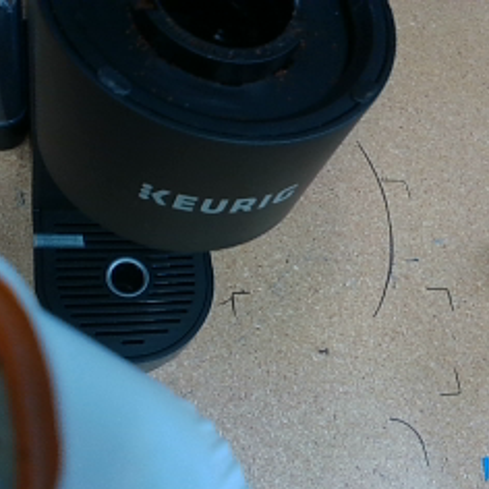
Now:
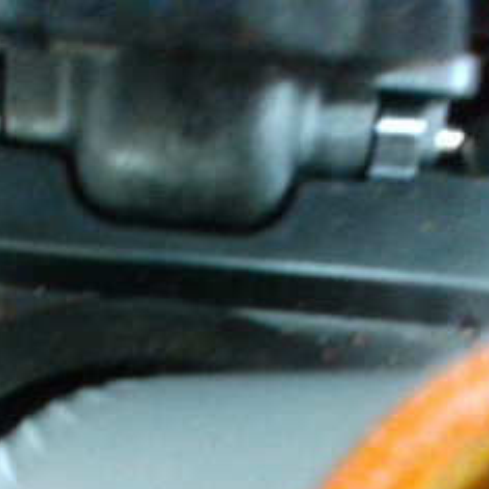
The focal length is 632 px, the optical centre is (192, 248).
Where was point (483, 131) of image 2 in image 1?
out of view
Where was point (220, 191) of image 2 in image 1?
out of view
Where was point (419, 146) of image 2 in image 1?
out of view
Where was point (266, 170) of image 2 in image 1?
out of view
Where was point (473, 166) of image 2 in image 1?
out of view
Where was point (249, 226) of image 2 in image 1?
out of view
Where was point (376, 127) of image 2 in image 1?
out of view
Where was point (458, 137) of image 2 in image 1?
out of view
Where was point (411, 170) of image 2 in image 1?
out of view
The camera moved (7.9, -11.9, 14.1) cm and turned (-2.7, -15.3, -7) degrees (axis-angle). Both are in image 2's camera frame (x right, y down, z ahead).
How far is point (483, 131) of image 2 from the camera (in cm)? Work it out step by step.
Same point in image 1: out of view, so can't triangulate
Depth by eye: about 6.8 cm
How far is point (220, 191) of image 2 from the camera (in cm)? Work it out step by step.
Same point in image 1: out of view, so can't triangulate
Depth by eye: about 6.1 cm
